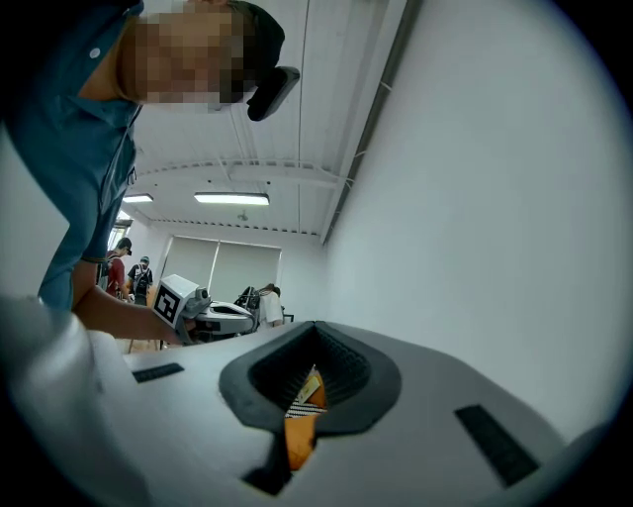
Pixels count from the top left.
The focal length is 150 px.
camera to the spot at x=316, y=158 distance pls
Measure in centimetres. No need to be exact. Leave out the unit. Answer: 166
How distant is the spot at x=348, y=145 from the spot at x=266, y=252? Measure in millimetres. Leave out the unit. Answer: 2576
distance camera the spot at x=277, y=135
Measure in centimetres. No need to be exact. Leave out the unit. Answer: 135
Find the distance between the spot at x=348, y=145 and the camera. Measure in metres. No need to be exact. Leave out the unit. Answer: 1.26
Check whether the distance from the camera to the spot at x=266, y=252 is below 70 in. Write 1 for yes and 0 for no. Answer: 0
